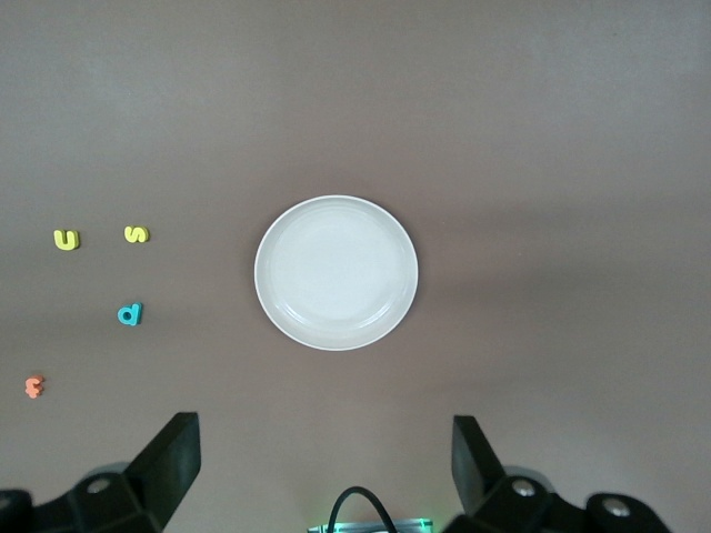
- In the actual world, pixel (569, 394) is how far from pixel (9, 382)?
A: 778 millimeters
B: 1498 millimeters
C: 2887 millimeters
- A
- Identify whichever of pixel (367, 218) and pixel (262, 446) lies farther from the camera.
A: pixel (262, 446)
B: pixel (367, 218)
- A
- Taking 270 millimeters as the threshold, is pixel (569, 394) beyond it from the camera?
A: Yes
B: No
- A
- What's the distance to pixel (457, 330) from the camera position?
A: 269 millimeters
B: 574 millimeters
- B
